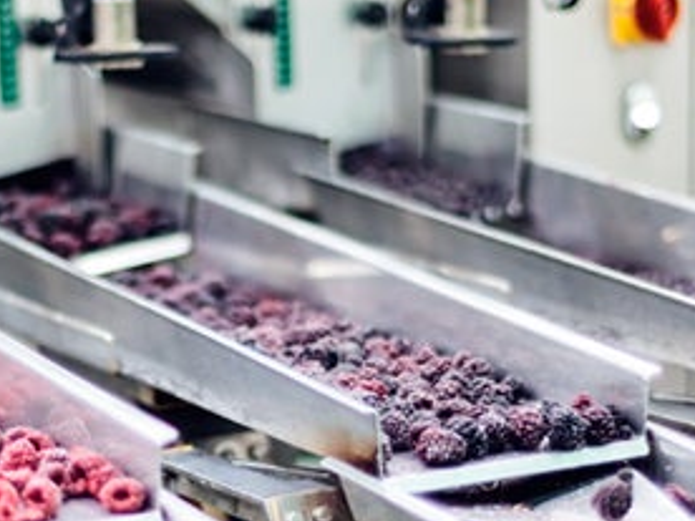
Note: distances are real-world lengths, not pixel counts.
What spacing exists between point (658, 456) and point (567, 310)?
684 millimetres

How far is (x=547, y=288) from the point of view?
3665 mm

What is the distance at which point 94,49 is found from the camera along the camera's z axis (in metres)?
3.56

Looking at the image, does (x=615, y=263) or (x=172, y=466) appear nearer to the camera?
(x=172, y=466)

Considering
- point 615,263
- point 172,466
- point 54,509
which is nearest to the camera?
point 54,509

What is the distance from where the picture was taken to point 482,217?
4.17m

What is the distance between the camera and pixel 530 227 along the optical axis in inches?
168

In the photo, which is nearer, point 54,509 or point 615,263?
point 54,509

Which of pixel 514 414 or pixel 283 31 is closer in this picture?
pixel 514 414

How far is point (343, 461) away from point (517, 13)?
1.84m

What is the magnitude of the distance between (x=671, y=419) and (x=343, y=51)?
1.58m

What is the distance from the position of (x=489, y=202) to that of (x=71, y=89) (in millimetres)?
861

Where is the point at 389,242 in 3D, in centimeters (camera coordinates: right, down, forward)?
(8, -3, 400)

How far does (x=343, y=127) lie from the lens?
4583 mm

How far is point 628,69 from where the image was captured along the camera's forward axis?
450cm

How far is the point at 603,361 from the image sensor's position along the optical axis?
3.03 meters

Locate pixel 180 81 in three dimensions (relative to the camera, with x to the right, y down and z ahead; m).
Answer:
(-0.36, -0.38, 4.54)

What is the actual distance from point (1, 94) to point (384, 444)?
1.59 meters

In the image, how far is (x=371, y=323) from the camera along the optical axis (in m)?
3.49

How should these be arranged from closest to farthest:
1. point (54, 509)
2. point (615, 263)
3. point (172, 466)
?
point (54, 509) → point (172, 466) → point (615, 263)

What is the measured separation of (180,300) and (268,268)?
0.21 meters

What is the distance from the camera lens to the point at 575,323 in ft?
11.8

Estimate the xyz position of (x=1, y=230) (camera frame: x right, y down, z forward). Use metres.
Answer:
(-0.61, -0.05, 3.70)
